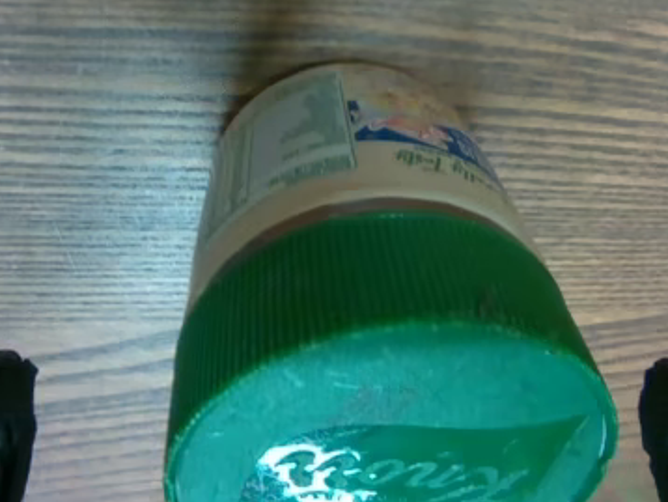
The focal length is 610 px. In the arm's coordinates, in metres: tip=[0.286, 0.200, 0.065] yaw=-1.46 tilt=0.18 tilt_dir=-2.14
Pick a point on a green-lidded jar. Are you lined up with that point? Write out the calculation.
Green-lidded jar: pixel (389, 381)
Where the gripper would land: (351, 387)
Error right in the picture ≈ 0.002 m
Error up in the picture ≈ 0.018 m
Picture right, in the arm's axes = (cos(yaw), sin(yaw)) = (cos(-1.46), sin(-1.46)) = (0.111, -0.994)
Picture up, in the arm's axes = (-sin(yaw), cos(yaw)) = (0.994, 0.111)
Move = error right × picture right + error up × picture up = 0.002 × (0.111, -0.994) + 0.018 × (0.994, 0.111) = (0.018, 0.000) m
Goal = tip + move = (0.286, 0.200) + (0.018, 0.000) = (0.304, 0.200) m
Distance to move = √(0.018² + 0.000²) = 0.018 m
Lined up (within 0.02 m)? 0.018 < 0.02, so yes
